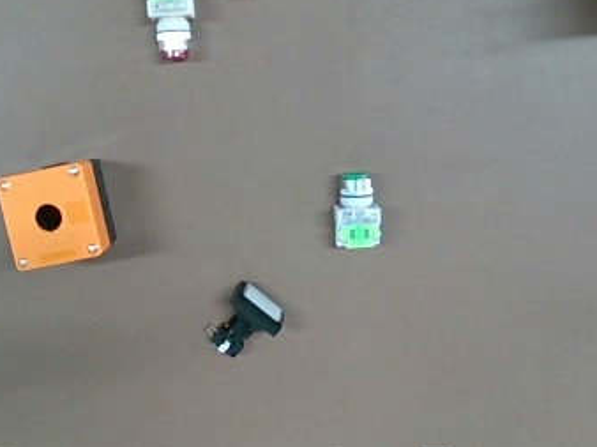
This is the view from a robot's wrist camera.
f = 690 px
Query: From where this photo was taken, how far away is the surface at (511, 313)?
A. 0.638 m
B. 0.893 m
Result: A
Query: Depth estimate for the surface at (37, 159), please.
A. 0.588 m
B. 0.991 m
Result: A
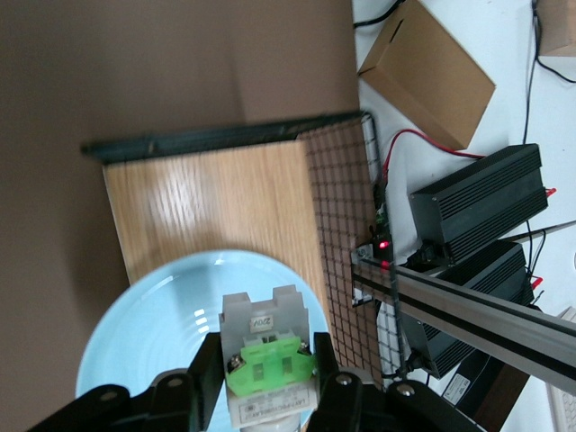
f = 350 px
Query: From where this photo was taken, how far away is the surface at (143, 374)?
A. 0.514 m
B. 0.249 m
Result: B
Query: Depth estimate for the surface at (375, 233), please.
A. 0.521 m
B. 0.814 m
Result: A
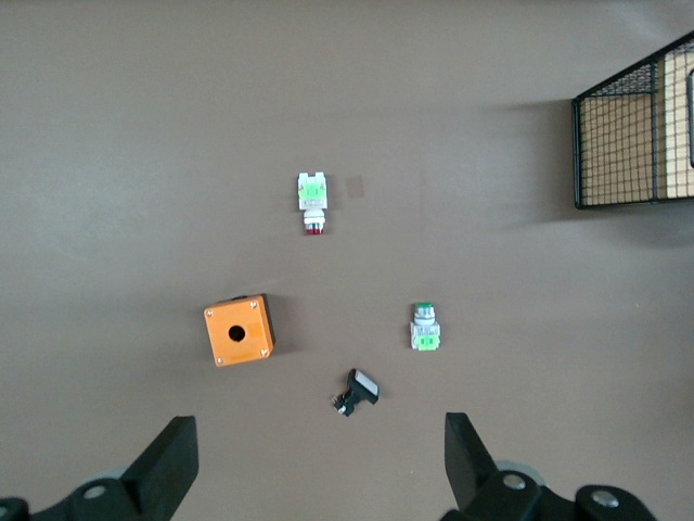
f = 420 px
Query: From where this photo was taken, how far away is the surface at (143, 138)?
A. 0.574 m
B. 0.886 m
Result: A
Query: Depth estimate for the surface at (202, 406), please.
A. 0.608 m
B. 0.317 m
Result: A
